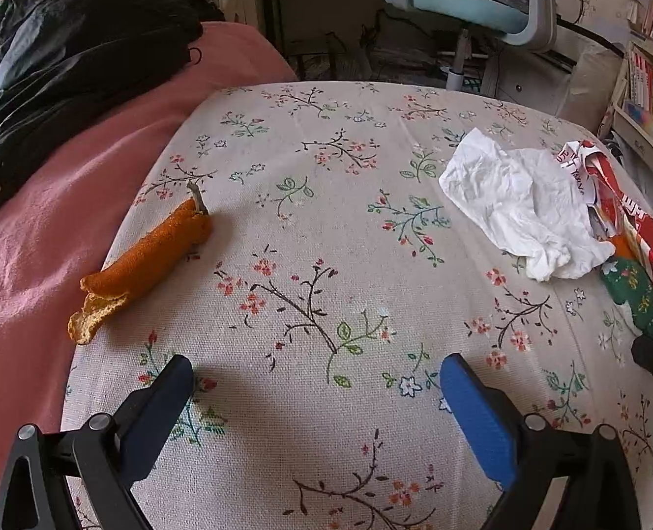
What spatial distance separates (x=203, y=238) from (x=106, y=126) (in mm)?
152

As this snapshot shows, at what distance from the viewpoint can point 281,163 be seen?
185mm

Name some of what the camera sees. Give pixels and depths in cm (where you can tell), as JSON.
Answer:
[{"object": "pink blanket", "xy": [23, 248]}, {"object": "floral sheet", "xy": [318, 267], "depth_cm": 13.9}]

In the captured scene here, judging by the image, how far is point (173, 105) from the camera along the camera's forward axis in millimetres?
229

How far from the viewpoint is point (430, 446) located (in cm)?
9.2

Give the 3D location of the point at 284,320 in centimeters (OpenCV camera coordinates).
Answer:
(-1.7, 2.3, 12.4)

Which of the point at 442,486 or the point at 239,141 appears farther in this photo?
the point at 239,141

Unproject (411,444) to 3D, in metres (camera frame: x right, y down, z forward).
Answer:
(0.032, 0.065, 0.093)

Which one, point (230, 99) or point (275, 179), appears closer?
point (275, 179)

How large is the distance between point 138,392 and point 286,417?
53 mm

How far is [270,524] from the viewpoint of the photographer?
74mm

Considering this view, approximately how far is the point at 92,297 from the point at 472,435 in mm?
168

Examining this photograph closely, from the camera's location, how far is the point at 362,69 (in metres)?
1.075

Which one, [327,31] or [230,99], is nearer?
[230,99]

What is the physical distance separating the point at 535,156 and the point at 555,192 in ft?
0.096

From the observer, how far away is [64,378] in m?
0.096

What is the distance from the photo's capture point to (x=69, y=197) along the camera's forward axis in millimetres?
134

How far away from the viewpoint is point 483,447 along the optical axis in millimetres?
70
